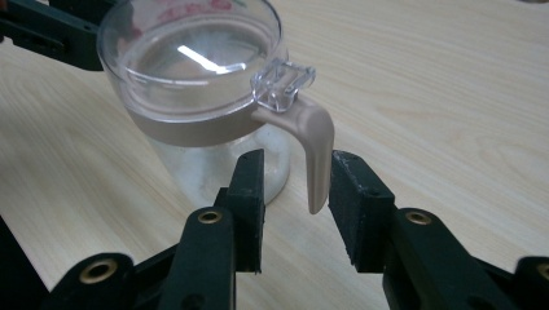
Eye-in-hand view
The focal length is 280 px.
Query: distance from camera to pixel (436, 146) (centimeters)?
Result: 20.5
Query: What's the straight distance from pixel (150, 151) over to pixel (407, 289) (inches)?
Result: 7.9
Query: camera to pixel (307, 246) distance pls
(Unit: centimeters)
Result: 16.8
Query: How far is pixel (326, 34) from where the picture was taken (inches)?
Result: 11.8
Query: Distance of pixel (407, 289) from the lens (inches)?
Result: 2.5
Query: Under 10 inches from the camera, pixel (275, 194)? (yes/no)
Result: yes
